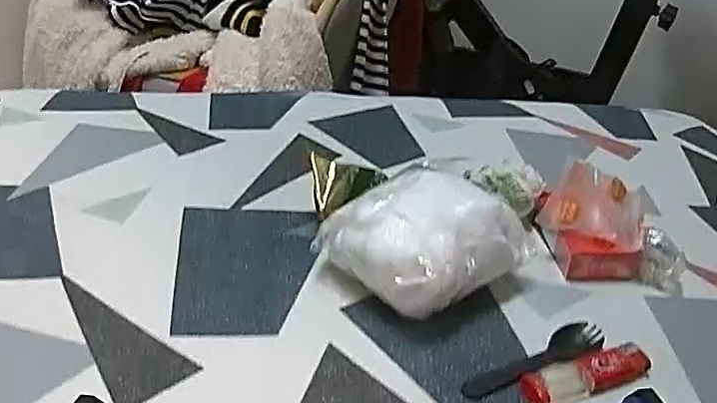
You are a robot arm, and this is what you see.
Q: Tell me how wide the white plastic bag at (423, 238) is.
A. 7.6 inches B. 13.8 inches C. 4.1 inches
A: C. 4.1 inches
